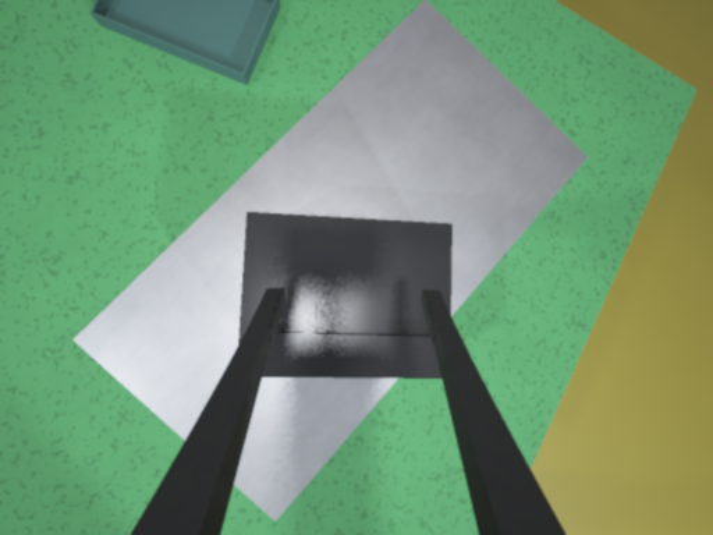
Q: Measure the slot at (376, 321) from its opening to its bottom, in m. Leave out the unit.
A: 0.007
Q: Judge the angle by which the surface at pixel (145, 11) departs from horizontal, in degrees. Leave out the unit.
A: 0
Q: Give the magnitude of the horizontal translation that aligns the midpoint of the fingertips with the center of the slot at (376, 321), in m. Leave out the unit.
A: 0.031
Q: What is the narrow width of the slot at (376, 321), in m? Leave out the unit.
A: 0.020
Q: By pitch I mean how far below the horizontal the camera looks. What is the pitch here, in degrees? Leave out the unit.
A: 83
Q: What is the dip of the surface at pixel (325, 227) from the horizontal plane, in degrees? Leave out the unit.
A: 0
